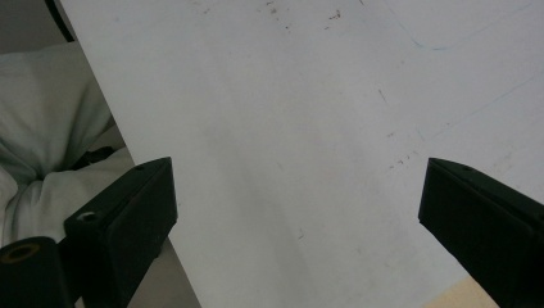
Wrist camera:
* **camera depth of point (x=255, y=22):** 281 mm.
* **point-to-point distance point (x=312, y=265)–point (x=377, y=140):** 131 mm.
* **point (x=71, y=81) distance from lens:** 397 mm.
* **est. distance point (x=255, y=22) to point (x=384, y=19):** 136 mm.
* **measured depth of point (x=384, y=19):** 293 mm.
* **point (x=512, y=63) or point (x=312, y=265) farther away:** Point (x=512, y=63).
* **spatial distance point (x=312, y=209) to point (x=71, y=81):** 387 mm.
